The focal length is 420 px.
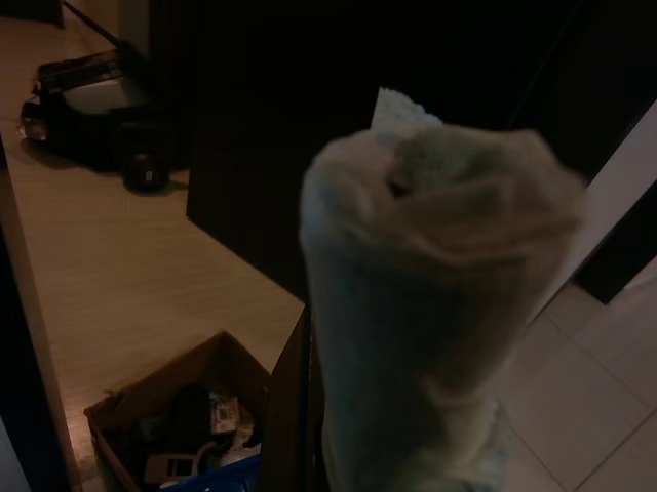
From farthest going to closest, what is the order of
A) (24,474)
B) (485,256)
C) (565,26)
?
(565,26), (24,474), (485,256)

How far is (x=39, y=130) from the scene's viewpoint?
3.991 ft

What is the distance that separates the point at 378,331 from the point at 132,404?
756 millimetres

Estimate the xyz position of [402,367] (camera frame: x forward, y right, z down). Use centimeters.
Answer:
(7.1, 1.2, 2.1)

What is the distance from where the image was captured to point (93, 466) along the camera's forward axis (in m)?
0.70

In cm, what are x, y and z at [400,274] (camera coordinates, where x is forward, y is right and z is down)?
(6.6, 1.1, 0.5)

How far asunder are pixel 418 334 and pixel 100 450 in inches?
29.14

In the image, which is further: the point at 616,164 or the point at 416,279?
the point at 616,164

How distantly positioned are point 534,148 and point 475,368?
0.118 ft

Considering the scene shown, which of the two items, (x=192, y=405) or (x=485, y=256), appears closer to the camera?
(x=485, y=256)

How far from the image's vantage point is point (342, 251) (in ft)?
0.23

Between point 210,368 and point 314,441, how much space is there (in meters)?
0.82

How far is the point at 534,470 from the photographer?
2.989 ft

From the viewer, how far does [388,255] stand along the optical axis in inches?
2.63

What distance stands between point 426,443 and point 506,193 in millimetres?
44

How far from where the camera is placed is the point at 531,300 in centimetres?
6.5

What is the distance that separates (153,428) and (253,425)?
177 mm

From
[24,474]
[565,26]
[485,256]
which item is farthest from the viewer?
[565,26]

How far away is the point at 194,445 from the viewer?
72.1cm

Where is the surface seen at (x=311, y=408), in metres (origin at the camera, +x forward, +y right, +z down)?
(0.075, -0.004, 0.030)

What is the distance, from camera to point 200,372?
81.1 cm

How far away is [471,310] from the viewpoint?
64 mm

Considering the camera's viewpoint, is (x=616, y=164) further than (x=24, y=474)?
Yes
